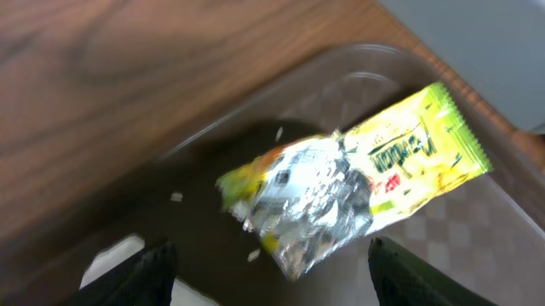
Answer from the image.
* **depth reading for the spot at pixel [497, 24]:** 15.3 centimetres.
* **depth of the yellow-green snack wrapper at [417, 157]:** 14.8 centimetres.
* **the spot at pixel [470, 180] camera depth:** 15.9 centimetres.
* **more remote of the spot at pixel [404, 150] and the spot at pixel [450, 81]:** The spot at pixel [450, 81].
